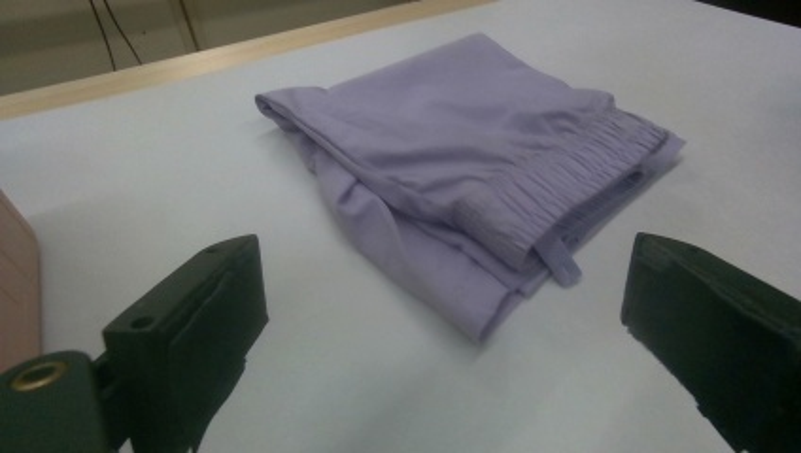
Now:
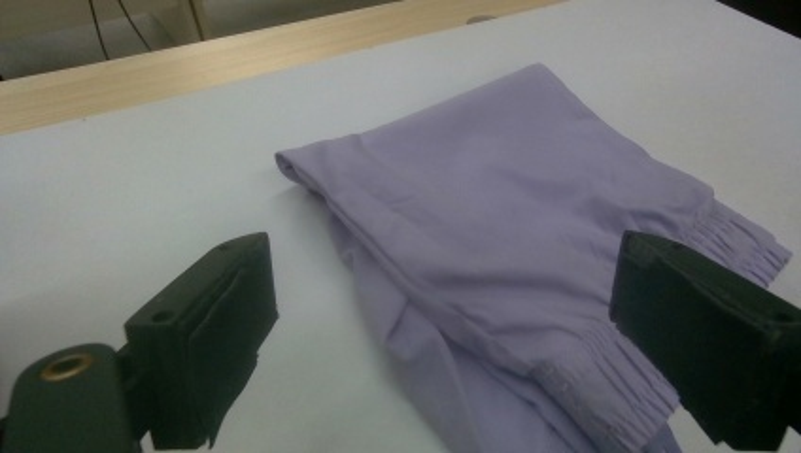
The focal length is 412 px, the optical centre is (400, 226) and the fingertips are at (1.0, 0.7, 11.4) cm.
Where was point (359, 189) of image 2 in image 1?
[321, 113]
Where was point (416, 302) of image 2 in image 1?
[363, 180]
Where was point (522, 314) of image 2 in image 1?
[443, 175]
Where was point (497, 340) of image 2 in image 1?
[424, 196]
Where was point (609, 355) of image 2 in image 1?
[508, 190]
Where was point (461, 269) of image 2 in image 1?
[396, 151]
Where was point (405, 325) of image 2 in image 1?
[354, 196]
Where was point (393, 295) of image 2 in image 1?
[344, 176]
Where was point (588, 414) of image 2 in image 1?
[493, 232]
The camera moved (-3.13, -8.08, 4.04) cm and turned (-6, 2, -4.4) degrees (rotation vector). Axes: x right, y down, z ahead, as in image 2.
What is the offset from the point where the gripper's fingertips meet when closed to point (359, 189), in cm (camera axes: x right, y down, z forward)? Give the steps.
In image 1: (321, 113)
Lens distortion: small
Corrected for the turn = (321, 113) rotated by (6, -2, 4.4) degrees = (314, 57)
Disparity in y = 57 - 189 = -132 px
Pixels from centre = 57 - 226 = -169 px
Depth = (focal length · move down - pixels from centre · move ahead) / disparity = (412 · (-8.08) - (-169) · 4.04) / (-132) = (-3328.96 - (-682.76)) / (-132) = -2646.2 / (-132) = 20.0 cm
Right of the camera = (x - centre x) · depth / focal length = (359 - 400) · 20.0 / 412 = -2.0 cm
Down from the camera = (y - centre y) · depth / focal length = (189 - 226) · 20.0 / 412 = -1.8 cm
Offset = (right, down, depth) - fingertips = (-2.0, -1.8, 20.0) - (1.0, 0.7, 11.4) = (-3.0, -2.5, 8.6) cm
Between the fingers? no
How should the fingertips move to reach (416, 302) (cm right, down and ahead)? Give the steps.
In image 1: (363, 180)
Lens distortion: small
Corrected for the turn = (363, 180) rotated by (6, -2, 4.4) degrees = (353, 132)
Disparity in y = 132 - 302 = -170 px
Pixels from centre = 132 - 226 = -94 px
Depth = (focal length · move down - pixels from centre · move ahead) / disparity = (412 · (-8.08) - (-94) · 4.04) / (-170) = (-3328.96 - (-379.76)) / (-170) = -2949.2 / (-170) = 17.3 cm
Right of the camera = (x - centre x) · depth / focal length = (416 - 400) · 17.3 / 412 = 0.7 cm
Down from the camera = (y - centre y) · depth / focal length = (302 - 226) · 17.3 / 412 = 3.2 cm
Offset = (right, down, depth) - fingertips = (0.7, 3.2, 17.3) - (1.0, 0.7, 11.4) = (-0.3, 2.5, 5.9) cm
Between the fingers? no
